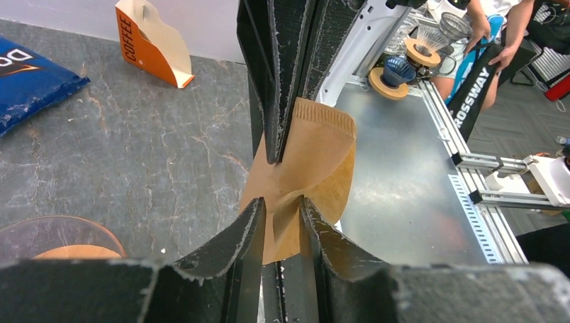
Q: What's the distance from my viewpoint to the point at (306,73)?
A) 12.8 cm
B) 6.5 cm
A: A
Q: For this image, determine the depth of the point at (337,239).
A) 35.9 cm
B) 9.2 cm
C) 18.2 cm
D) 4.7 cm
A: B
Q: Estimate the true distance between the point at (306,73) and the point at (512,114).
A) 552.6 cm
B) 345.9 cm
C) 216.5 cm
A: B
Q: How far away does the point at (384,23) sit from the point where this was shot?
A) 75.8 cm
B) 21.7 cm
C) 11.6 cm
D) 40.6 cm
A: D
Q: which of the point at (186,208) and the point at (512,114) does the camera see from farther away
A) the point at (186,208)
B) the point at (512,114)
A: B
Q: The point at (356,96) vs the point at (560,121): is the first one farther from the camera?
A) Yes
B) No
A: B
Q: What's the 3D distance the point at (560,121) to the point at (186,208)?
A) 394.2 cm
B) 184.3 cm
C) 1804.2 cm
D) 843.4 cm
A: A
